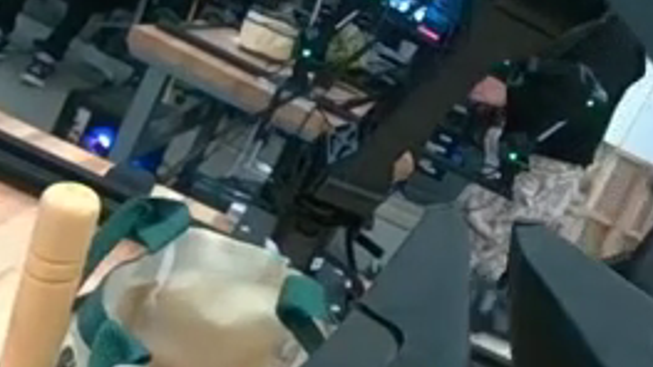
What depth does the camera see the spot at pixel (x=78, y=40) at?
Options: 702.9 cm | 238.7 cm | 409.6 cm

409.6 cm

What depth would a depth sensor at the camera report for the spot at pixel (x=50, y=63)?
Options: 407.4 cm | 785.9 cm | 1516.1 cm

407.4 cm

Please tell me the depth of the wooden handle at (x=33, y=303) as seen from the camera.
Options: 35.1 cm | 56.6 cm

35.1 cm

the spot at pixel (x=450, y=274) or the spot at pixel (x=36, y=358) nearer to camera
Options: the spot at pixel (x=36, y=358) | the spot at pixel (x=450, y=274)

the spot at pixel (x=450, y=274)

Range to the spot at pixel (x=358, y=350)?
Options: 7.1 cm | 3.4 cm

7.1 cm

How much is the distance from the spot at pixel (x=50, y=63) to the wooden handle at (x=33, y=303)?
Options: 396.5 cm | 280.7 cm | 198.7 cm | 560.1 cm

396.5 cm

closer one? the spot at pixel (x=31, y=6) / the spot at pixel (x=607, y=313)
Options: the spot at pixel (x=31, y=6) | the spot at pixel (x=607, y=313)

the spot at pixel (x=607, y=313)

